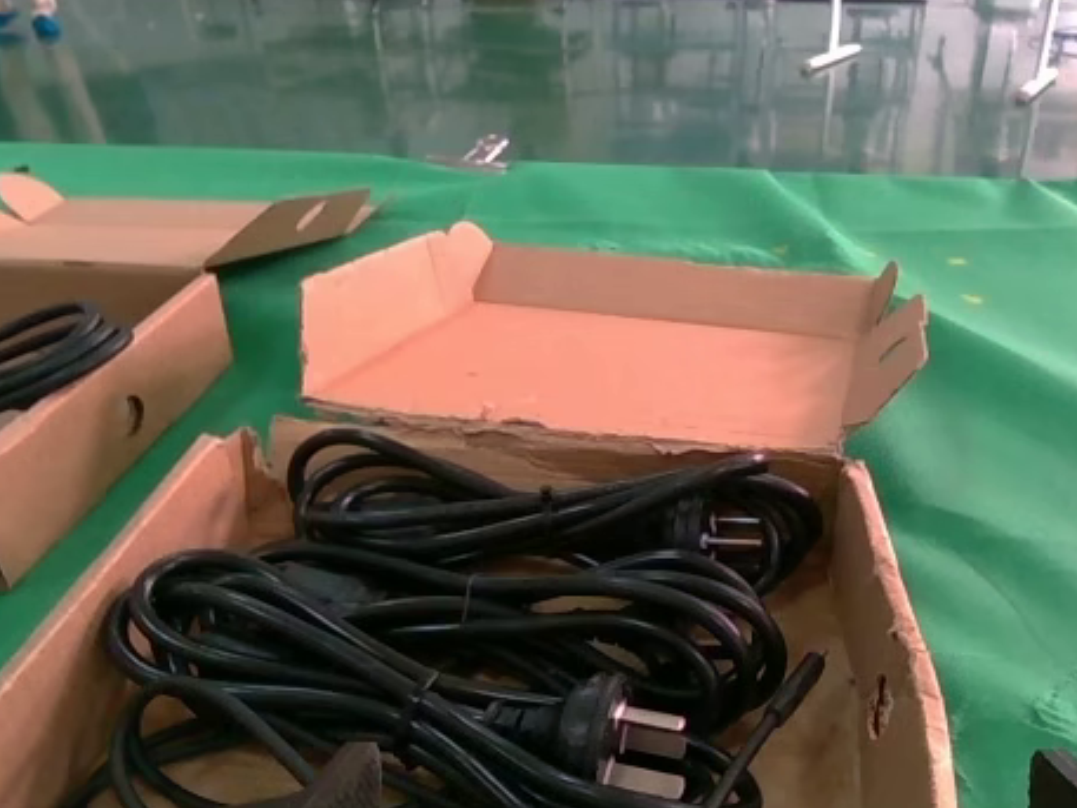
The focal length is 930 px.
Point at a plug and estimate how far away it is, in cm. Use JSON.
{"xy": [585, 731], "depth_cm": 24.7}
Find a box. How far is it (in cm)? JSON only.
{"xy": [8, 481], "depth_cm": 34.0}
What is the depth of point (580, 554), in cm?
33.7
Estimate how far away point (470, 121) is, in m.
3.166
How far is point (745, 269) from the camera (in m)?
0.519
